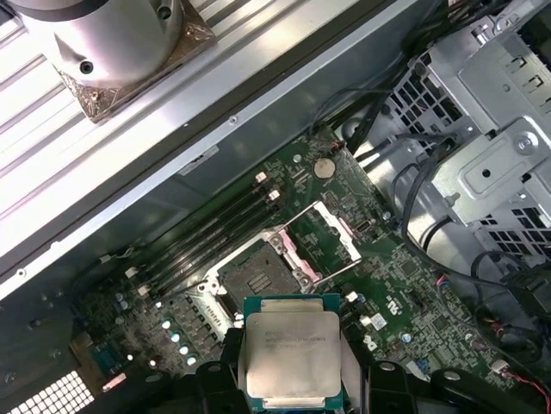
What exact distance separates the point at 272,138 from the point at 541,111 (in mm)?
200

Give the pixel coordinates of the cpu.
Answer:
(288,354)

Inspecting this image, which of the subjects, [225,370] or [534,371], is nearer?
[225,370]

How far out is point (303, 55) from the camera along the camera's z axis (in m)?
0.183

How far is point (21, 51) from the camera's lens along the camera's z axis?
37.3 centimetres

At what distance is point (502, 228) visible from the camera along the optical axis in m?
0.304

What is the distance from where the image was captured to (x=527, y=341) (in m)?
0.301

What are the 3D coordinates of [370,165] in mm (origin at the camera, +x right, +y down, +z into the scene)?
(98, -46, 343)

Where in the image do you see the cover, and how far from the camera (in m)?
[344,231], 0.324 m

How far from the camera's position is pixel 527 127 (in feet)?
0.807

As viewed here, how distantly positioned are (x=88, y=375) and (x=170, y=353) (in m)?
0.070

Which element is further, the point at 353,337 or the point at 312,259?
the point at 312,259

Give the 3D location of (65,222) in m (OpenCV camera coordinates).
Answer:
(-0.109, 0.006, 0.179)

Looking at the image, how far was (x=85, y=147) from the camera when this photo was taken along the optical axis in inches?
14.22

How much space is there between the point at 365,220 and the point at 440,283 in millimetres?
85

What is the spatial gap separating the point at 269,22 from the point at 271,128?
178 millimetres

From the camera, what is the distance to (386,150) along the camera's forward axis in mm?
344

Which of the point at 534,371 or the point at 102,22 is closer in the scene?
the point at 102,22

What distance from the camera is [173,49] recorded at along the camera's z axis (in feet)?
1.156
